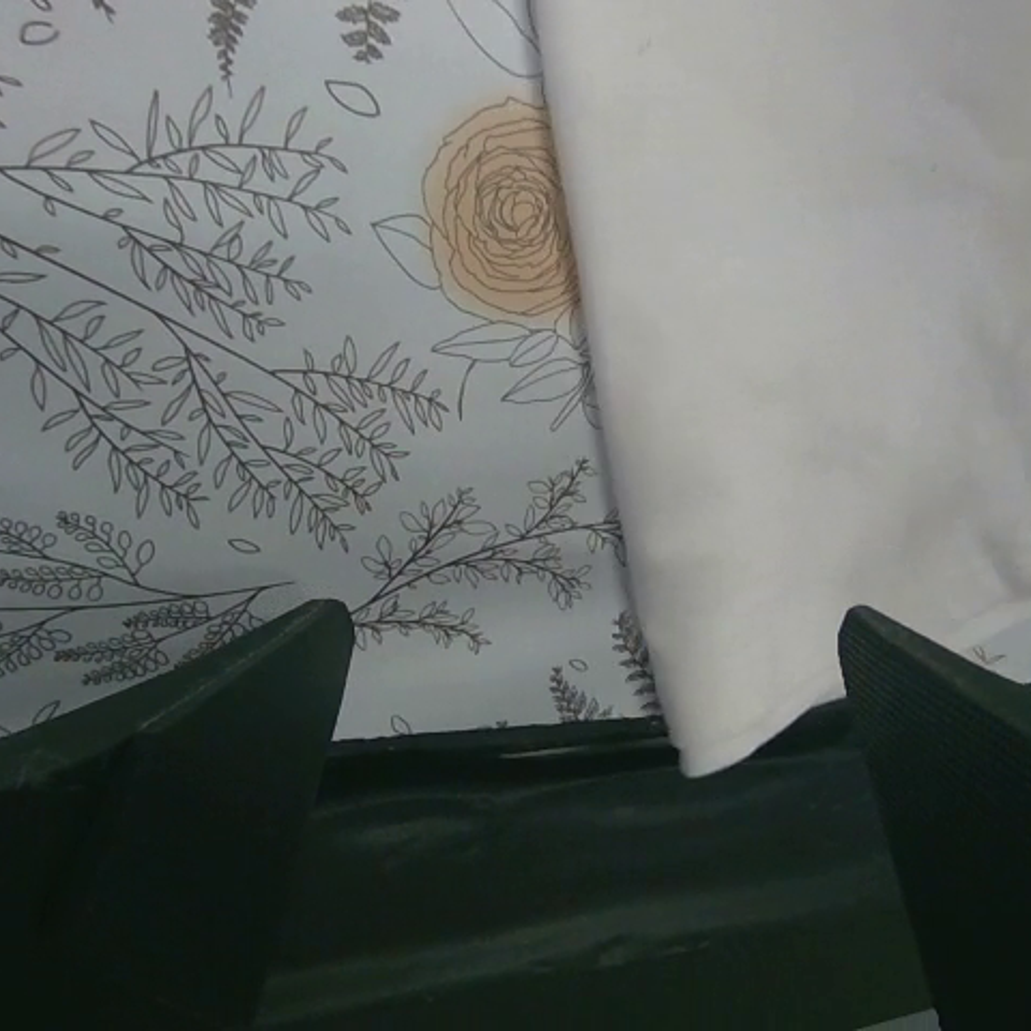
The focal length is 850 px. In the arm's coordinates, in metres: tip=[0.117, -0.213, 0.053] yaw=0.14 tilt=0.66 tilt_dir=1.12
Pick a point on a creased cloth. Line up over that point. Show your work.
Creased cloth: at (939, 269)
Going straight down, the gripper lands at: (517, 548)
Offset right in the image ≈ 0.104 m
Offset up in the image ≈ 0.058 m
Image right, in the arm's axes = (cos(yaw), sin(yaw)) = (cos(0.14), sin(0.14)) = (0.990, 0.140)
Image up, in the arm's axes = (-sin(yaw), cos(yaw)) = (-0.140, 0.990)
Move = offset right · image right + offset up · image up = 0.104 · (0.990, 0.140) + 0.058 · (-0.140, 0.990) = (0.095, 0.072) m
Goal = tip + move = (0.117, -0.213) + (0.095, 0.072) = (0.212, -0.141) m
Length of the move = √(0.095² + 0.072²) = 0.119 m
Already lined up (within 0.02 m)? 0.119 ≥ 0.02, so no
